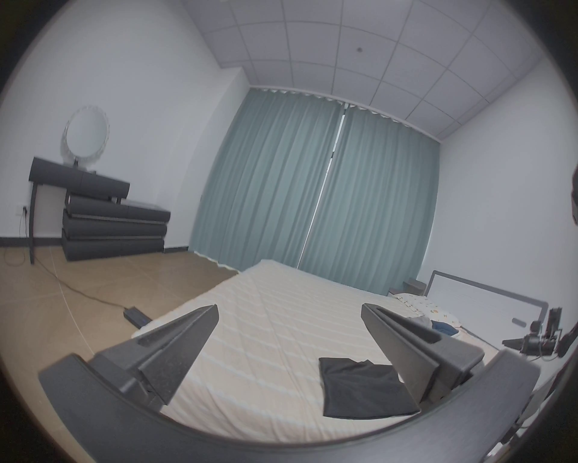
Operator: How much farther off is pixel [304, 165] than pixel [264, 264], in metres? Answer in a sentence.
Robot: The difference in camera distance, pixel [304, 165] minus pixel [264, 264], is 0.50 m.
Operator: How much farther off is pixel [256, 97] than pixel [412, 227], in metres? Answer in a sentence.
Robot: The difference in camera distance, pixel [256, 97] minus pixel [412, 227], is 0.31 m.
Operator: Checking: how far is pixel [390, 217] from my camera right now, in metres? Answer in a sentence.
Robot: From the lens, pixel [390, 217] is about 1.81 m away.
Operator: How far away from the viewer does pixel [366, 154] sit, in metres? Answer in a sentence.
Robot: Pixel [366, 154] sits 1.86 m from the camera.
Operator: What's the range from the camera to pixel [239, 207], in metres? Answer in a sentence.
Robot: Pixel [239, 207] sits 2.04 m from the camera.
